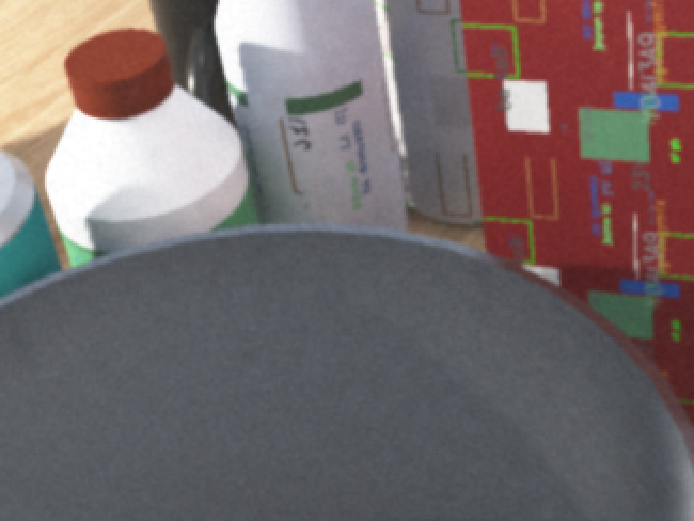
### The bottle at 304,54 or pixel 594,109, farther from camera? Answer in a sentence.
Seen from the camera, of the bottle at 304,54 and pixel 594,109 the further one is the bottle at 304,54.

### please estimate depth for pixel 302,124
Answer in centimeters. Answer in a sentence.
Seen from the camera, pixel 302,124 lies at a depth of 47.4 cm.

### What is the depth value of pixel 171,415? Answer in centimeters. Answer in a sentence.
Pixel 171,415 sits 41.2 cm from the camera.

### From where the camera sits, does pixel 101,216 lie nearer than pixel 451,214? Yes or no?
yes

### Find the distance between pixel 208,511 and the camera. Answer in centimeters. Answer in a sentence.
In this image, the depth of pixel 208,511 is roughly 43.4 cm.

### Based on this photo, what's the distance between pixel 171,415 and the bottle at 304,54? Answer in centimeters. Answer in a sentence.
Measured in 3D, the distance from pixel 171,415 to the bottle at 304,54 is 11.9 cm.

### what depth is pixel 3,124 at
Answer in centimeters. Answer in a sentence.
From the viewpoint of this photo, pixel 3,124 is 66.2 cm away.

